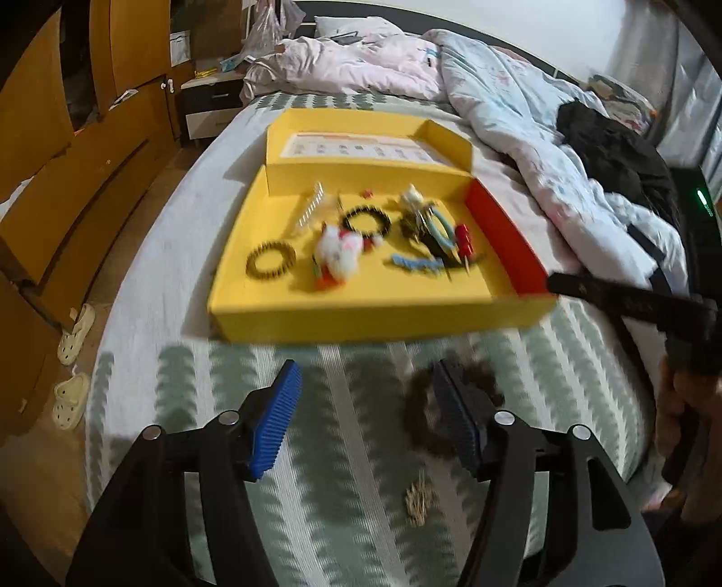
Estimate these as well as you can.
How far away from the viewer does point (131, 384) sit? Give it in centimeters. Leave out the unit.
19.9

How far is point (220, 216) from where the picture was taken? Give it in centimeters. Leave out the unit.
34.0

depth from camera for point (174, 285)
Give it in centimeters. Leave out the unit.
27.0

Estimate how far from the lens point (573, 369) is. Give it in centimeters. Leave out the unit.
25.9

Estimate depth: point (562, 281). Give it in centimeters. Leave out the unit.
17.2

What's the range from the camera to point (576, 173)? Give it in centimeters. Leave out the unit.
48.4

